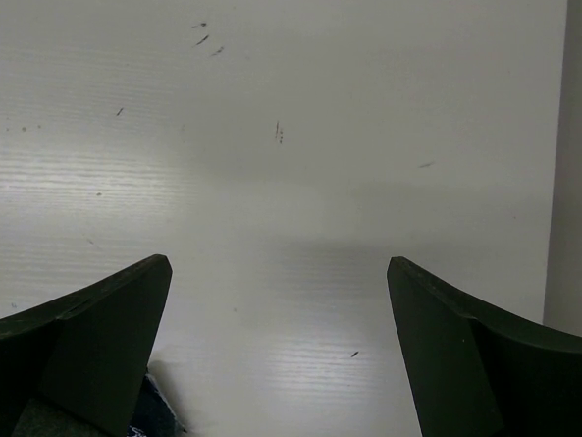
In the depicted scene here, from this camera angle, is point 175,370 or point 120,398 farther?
point 175,370

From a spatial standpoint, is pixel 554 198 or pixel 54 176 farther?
pixel 554 198

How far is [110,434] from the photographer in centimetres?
10.3

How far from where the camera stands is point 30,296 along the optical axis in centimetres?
27.7

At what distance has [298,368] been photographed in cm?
29.9

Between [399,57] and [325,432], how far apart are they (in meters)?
0.30

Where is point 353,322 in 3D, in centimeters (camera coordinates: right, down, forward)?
(4.9, 8.1, 30.1)

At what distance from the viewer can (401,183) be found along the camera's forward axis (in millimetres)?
300

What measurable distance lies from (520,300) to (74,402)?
1.081ft

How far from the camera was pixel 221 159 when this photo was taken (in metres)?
0.29

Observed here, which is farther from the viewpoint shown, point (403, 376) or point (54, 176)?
point (403, 376)

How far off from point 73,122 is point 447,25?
0.956 ft

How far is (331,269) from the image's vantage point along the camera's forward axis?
0.30 m

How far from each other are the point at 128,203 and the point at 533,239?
1.051ft

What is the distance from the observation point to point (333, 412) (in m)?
0.30

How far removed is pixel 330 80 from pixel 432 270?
0.17 m

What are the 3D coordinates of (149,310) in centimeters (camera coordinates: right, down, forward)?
(-4.7, 3.1, 12.9)

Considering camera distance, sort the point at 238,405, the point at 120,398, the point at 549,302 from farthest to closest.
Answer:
the point at 549,302 → the point at 238,405 → the point at 120,398

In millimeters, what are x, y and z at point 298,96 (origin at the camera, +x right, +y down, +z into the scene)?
(6, -91, 288)

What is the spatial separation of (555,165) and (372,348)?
0.21m

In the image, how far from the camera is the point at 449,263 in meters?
0.31

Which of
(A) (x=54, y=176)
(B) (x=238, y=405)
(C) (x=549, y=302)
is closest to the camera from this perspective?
(A) (x=54, y=176)

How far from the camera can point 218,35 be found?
0.28 meters
